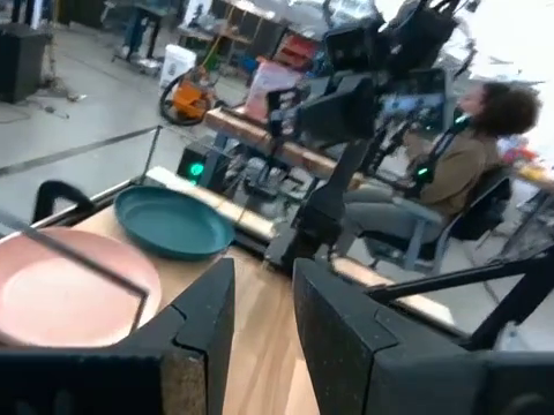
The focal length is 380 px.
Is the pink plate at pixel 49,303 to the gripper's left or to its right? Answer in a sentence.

From the hand's current position, the pink plate at pixel 49,303 is to the left.

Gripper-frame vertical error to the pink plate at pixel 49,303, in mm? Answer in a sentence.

For the arm to point straight at the pink plate at pixel 49,303, its up/down shift in gripper coordinates is 182 millimeters down.

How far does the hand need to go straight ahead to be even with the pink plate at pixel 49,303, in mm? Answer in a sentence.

Ignoring sideways offset, the pink plate at pixel 49,303 is ahead of the fingertips along the approach axis by 254 millimeters.

